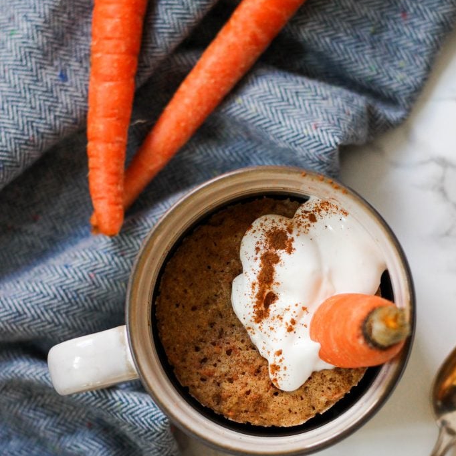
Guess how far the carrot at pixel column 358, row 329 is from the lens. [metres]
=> ~0.313 m
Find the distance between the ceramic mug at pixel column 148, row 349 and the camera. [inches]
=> ~13.7 in
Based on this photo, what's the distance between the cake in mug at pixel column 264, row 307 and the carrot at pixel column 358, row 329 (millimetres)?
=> ~45 mm
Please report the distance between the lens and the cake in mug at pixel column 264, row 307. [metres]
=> ~0.347 m
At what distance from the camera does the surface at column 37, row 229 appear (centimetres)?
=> ~40.3 cm
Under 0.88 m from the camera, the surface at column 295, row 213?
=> yes
